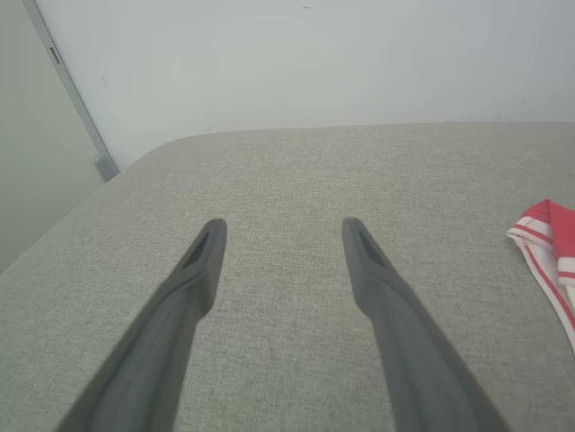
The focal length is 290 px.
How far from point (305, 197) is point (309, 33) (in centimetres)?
42.5

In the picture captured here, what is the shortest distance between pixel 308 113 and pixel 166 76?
349mm

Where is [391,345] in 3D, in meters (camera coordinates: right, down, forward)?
(0.024, 0.030, 0.067)

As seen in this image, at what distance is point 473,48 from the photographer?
0.50 metres

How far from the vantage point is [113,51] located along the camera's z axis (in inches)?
26.45

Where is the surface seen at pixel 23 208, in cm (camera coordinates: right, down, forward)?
(-60.0, -1.7, 65.7)

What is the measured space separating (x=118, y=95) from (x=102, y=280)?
674 mm

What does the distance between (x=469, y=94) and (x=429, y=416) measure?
66.1cm

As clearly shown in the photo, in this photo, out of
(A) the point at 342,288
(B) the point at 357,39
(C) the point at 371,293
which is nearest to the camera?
(C) the point at 371,293

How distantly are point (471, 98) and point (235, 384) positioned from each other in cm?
64.4

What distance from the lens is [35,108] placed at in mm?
662

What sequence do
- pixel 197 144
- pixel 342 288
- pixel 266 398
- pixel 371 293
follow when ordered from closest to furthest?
pixel 371 293 < pixel 266 398 < pixel 342 288 < pixel 197 144

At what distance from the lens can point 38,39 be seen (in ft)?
2.14

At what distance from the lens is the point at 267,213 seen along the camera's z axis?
0.940ft

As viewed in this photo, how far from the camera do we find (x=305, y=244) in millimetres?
246

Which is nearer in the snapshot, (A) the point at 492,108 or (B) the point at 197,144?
(B) the point at 197,144

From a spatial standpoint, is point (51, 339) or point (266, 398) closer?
point (266, 398)

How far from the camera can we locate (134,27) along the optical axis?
2.057 feet

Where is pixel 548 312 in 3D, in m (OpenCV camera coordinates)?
(0.163, 0.060, 0.172)

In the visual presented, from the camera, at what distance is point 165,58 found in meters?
0.65

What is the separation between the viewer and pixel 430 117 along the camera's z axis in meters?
0.59

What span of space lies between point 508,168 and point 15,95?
0.91 m

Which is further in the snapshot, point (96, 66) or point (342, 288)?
point (96, 66)
